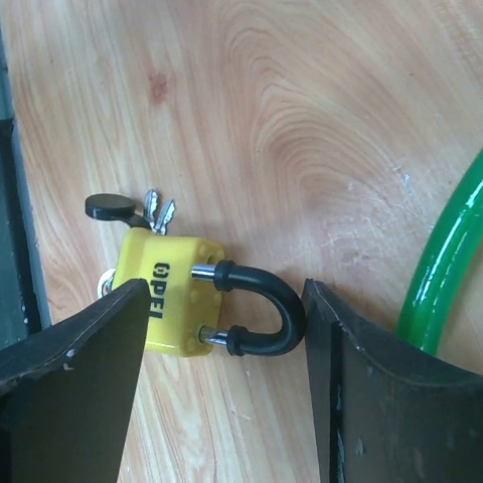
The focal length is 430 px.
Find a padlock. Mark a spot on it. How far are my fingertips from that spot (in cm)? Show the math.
Where the fingertips would meet: at (219, 291), depth ~ 14.9 cm
Padlock: at (180, 262), depth ~ 15.7 cm
Ahead = object depth - fingertip depth = 15.7 - 14.9 = 0.8 cm
Right of the fingertips ~ -1.5 cm
Down from the fingertips ~ -1.0 cm
Straight-line distance = sqrt(ahead**2 + right**2 + down**2) = sqrt(0.8**2 + (-1.5)**2 + (-1.0)**2) = 2.0 cm
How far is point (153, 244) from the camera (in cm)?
16.5
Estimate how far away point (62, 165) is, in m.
0.244
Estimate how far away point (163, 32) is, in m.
0.206
